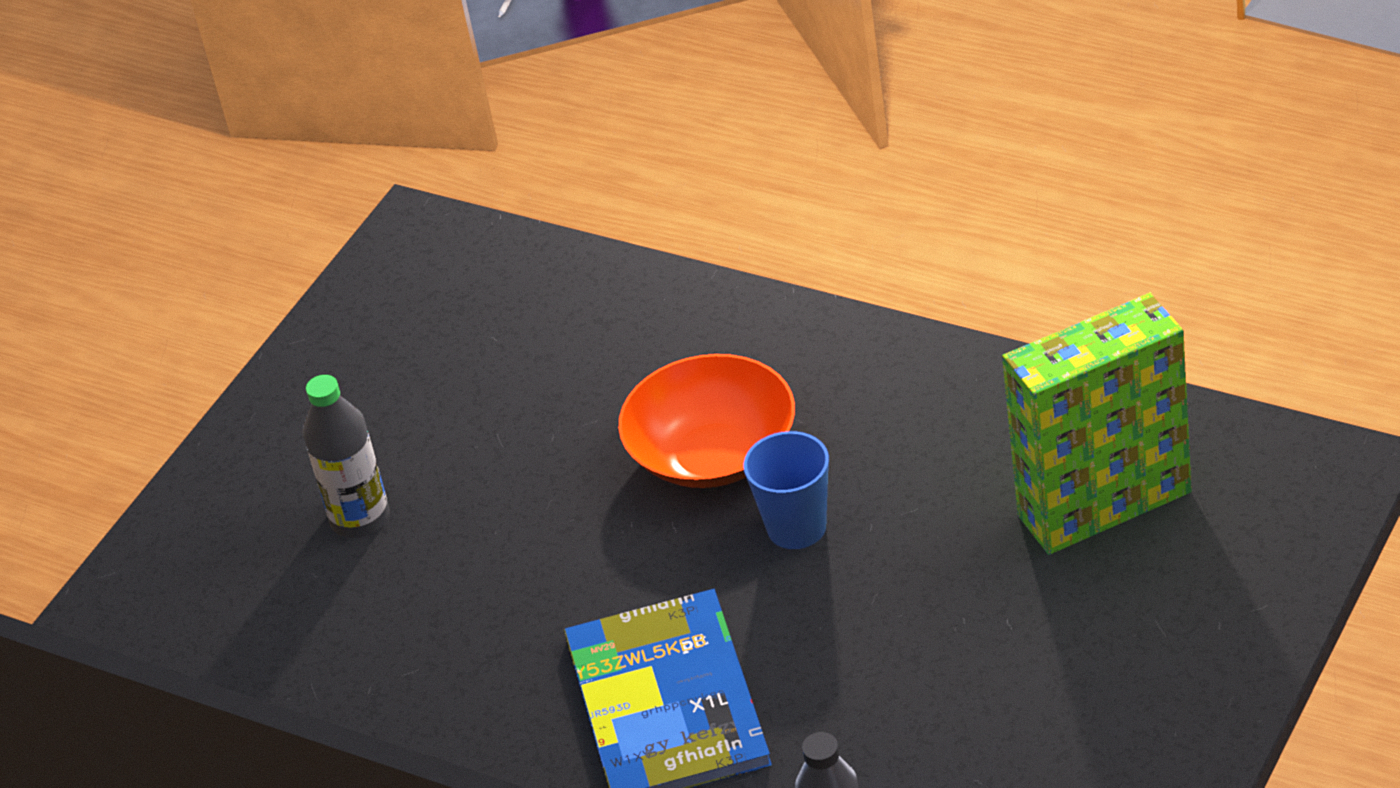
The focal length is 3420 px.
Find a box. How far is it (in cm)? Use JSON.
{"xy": [1098, 422], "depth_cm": 313.4}
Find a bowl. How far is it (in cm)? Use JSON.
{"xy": [704, 418], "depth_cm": 340.6}
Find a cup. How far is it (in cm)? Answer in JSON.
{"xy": [790, 487], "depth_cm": 329.0}
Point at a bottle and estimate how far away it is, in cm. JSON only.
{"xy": [343, 461], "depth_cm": 328.6}
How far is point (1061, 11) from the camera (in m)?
5.011
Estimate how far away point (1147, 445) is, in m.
3.183
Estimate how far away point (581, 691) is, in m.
3.168
